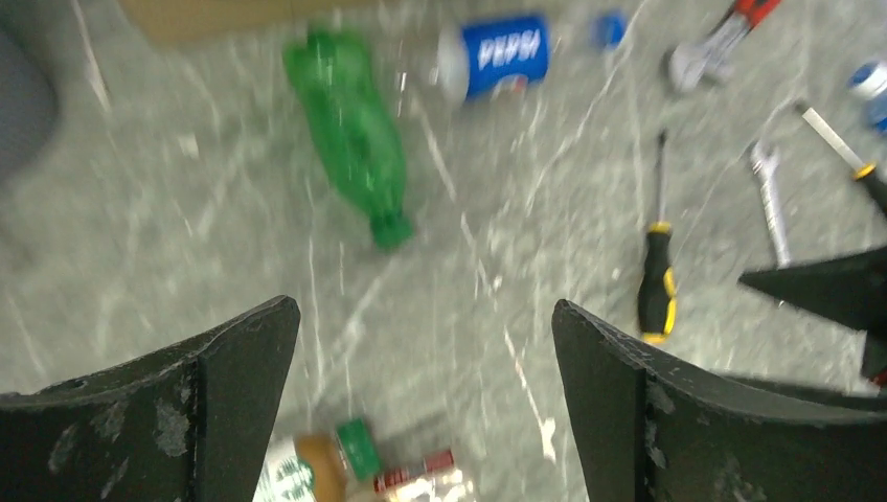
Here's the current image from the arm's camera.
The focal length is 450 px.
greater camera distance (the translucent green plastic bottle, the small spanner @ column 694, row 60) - The small spanner.
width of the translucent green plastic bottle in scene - 2.3 inches.
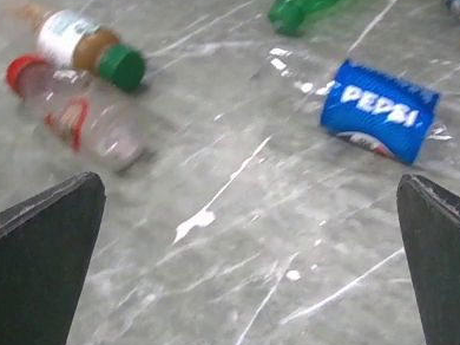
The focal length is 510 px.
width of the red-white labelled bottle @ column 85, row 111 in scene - 2.1 inches.
